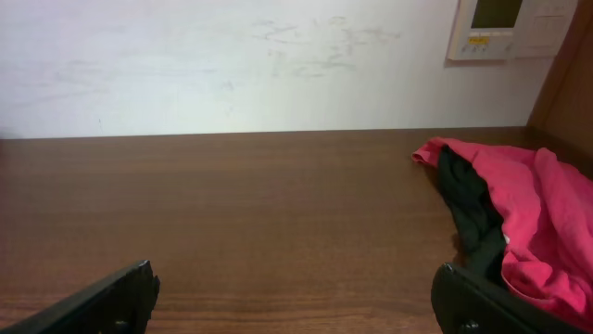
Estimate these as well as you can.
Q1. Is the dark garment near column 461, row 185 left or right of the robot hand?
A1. right

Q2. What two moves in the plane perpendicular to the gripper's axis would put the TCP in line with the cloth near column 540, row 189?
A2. right by 30.0 centimetres, then down by 10.6 centimetres

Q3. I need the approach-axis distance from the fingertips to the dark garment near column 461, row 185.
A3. 28.0 centimetres

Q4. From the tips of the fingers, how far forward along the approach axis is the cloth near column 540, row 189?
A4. 25.0 centimetres

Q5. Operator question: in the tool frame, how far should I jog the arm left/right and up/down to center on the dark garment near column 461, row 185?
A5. right by 22.1 centimetres, then down by 11.6 centimetres

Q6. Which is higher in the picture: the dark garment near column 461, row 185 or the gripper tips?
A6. the dark garment near column 461, row 185

